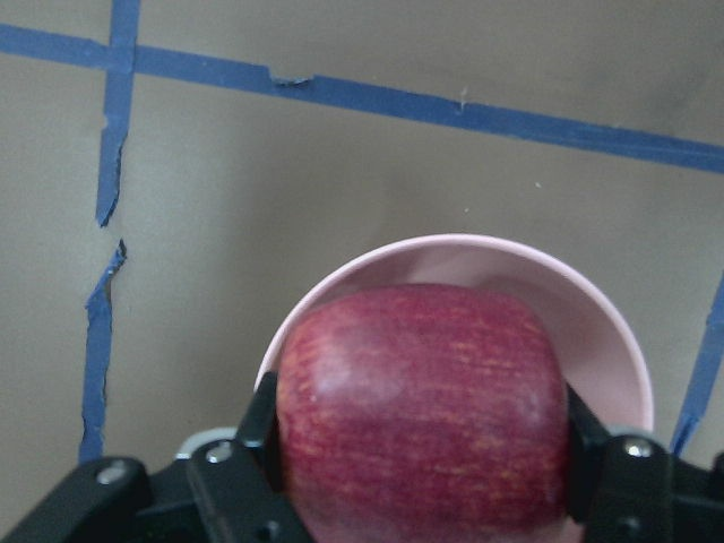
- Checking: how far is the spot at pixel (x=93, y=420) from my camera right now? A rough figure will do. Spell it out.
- twenty-two centimetres
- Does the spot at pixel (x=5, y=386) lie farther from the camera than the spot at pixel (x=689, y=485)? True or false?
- true
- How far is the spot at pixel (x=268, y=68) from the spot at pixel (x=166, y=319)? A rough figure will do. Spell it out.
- eleven centimetres
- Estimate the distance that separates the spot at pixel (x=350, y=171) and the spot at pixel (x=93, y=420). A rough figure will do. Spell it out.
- fifteen centimetres
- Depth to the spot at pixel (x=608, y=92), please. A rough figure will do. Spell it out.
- nineteen centimetres
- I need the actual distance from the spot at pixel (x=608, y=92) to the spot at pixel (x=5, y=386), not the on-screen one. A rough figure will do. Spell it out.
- twenty-seven centimetres
